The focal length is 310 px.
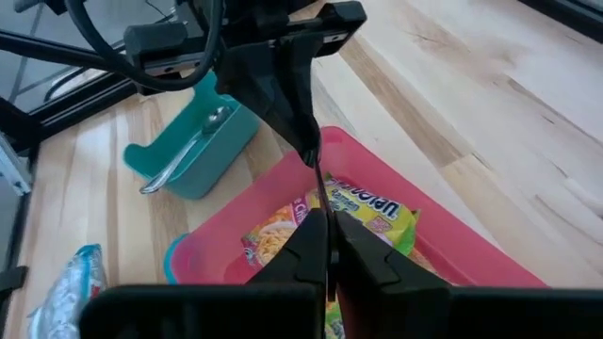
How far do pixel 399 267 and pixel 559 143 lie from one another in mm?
312

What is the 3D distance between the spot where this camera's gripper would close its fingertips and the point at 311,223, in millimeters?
20

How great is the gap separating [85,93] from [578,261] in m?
0.69

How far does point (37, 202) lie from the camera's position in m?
0.44

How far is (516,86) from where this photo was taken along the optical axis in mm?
327

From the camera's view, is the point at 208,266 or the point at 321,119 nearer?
the point at 208,266

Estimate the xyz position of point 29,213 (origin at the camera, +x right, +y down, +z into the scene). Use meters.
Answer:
(-0.386, 0.060, 0.432)

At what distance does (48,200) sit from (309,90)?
437 millimetres

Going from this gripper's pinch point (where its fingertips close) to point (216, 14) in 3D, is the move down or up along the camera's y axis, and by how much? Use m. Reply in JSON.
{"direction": "up", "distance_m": 0.108}

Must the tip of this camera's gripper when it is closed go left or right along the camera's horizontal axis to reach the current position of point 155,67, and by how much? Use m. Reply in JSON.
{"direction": "left", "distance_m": 0.097}

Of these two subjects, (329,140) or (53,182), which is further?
(53,182)

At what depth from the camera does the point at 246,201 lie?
27.1 cm

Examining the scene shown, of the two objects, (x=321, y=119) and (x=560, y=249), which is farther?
(x=321, y=119)

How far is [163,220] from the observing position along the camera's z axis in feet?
1.18

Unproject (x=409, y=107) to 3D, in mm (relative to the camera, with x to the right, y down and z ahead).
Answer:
(123, -73, 351)

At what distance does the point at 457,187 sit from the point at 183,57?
0.837 ft

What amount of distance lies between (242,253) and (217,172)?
0.329ft

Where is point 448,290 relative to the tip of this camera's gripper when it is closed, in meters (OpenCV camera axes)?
(0.007, -0.004, -0.073)

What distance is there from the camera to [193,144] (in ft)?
1.18

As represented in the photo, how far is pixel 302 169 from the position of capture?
0.948ft

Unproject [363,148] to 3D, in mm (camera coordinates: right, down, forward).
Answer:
(51, -19, 258)

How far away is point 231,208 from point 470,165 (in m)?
0.23

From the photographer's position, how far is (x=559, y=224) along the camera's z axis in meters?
0.25

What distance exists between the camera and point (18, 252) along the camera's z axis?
15.58 inches

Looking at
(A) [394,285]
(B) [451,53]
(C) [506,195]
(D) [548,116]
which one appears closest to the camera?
(A) [394,285]

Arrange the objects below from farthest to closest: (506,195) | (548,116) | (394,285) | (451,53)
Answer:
(451,53)
(548,116)
(506,195)
(394,285)

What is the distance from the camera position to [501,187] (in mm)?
276
